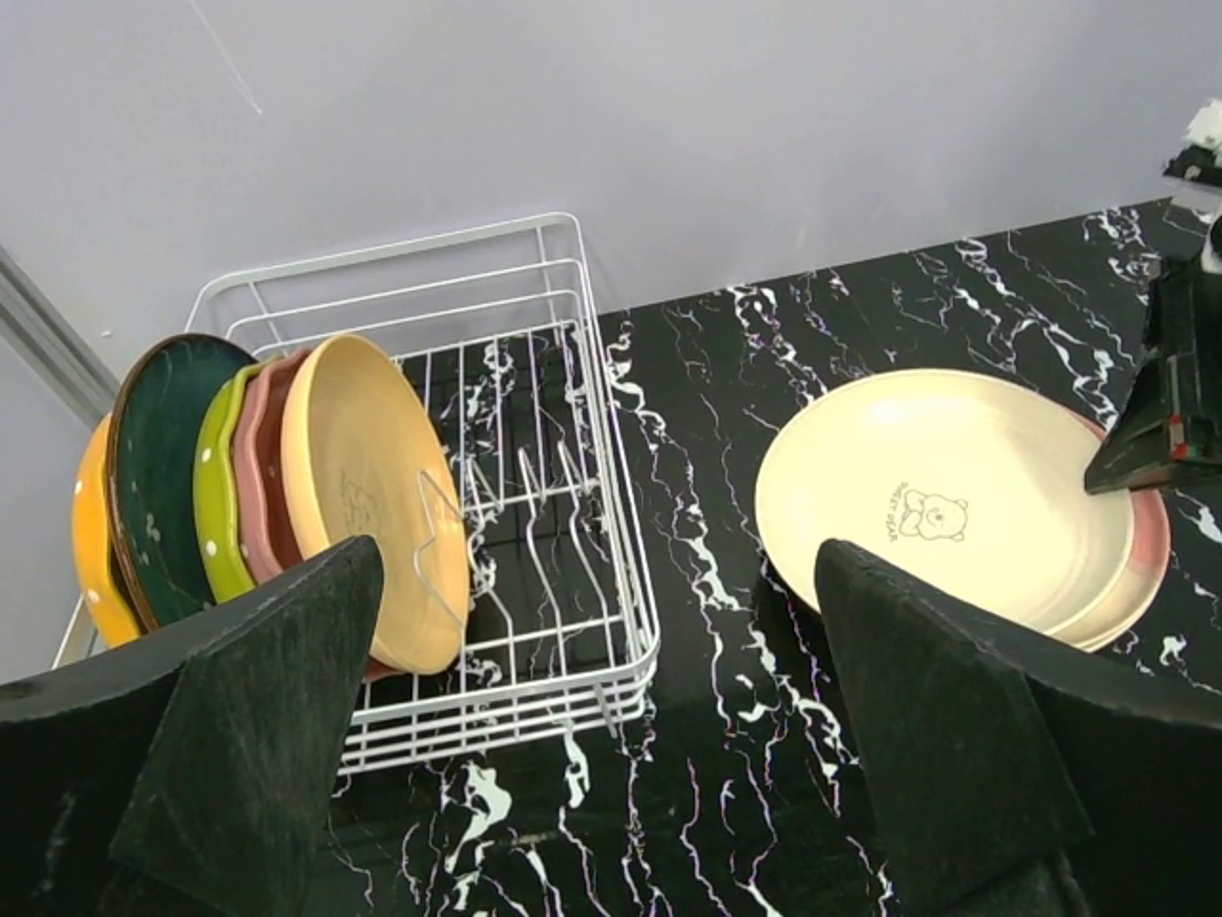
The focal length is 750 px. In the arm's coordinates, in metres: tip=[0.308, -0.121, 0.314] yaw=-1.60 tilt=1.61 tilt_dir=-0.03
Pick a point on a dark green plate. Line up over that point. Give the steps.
Dark green plate: pixel (167, 392)
Spot straight below the gripper: (681, 910)
Error right in the image ≈ -0.243 m
Error up in the image ≈ 0.196 m
Image right, in the arm's axes = (cos(yaw), sin(yaw)) = (cos(-1.60), sin(-1.60)) = (-0.029, -1.000)
Image up, in the arm's axes = (-sin(yaw), cos(yaw)) = (1.000, -0.029)
Move = error right × image right + error up × image up = -0.243 × (-0.029, -1.000) + 0.196 × (1.000, -0.029) = (0.203, 0.237) m
New position = tip + move = (0.308, -0.121) + (0.203, 0.237) = (0.511, 0.116) m
Length of the move = √(0.203² + 0.237²) = 0.312 m
Already lined up (within 0.02 m)? 0.312 ≥ 0.02, so no
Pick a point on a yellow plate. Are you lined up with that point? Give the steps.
Yellow plate: pixel (111, 612)
Spot straight below the gripper: (681, 910)
Error right in the image ≈ -0.249 m
Error up in the image ≈ 0.092 m
Image right, in the arm's axes = (cos(yaw), sin(yaw)) = (cos(-1.60), sin(-1.60)) = (-0.029, -1.000)
Image up, in the arm's axes = (-sin(yaw), cos(yaw)) = (1.000, -0.029)
Move = error right × image right + error up × image up = -0.249 × (-0.029, -1.000) + 0.092 × (1.000, -0.029) = (0.099, 0.246) m
New position = tip + move = (0.308, -0.121) + (0.099, 0.246) = (0.407, 0.125) m
Length of the move = √(0.099² + 0.246²) = 0.265 m
Lined up (within 0.02 m)? 0.265 ≥ 0.02, so no
